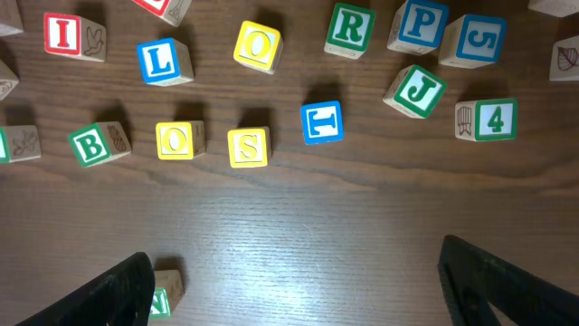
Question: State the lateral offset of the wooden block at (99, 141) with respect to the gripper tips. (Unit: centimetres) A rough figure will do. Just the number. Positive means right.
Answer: -15

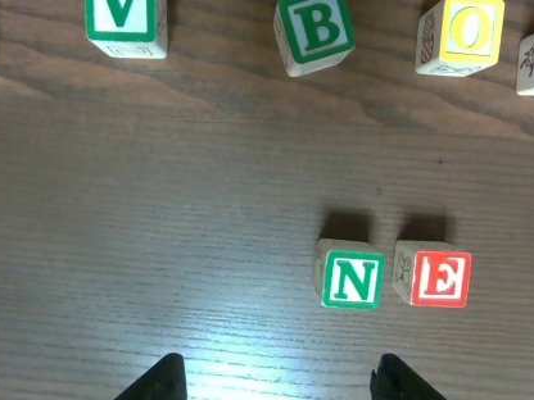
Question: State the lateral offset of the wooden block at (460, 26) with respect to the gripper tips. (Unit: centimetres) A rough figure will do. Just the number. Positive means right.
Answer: 9

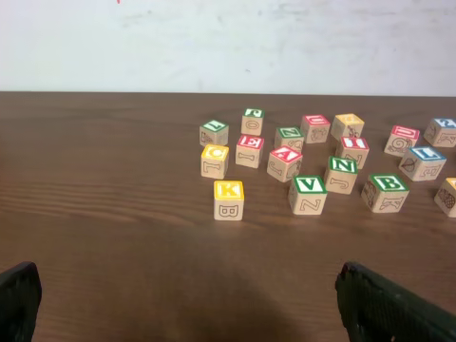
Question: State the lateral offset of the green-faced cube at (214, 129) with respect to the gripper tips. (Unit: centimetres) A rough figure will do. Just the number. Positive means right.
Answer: 4

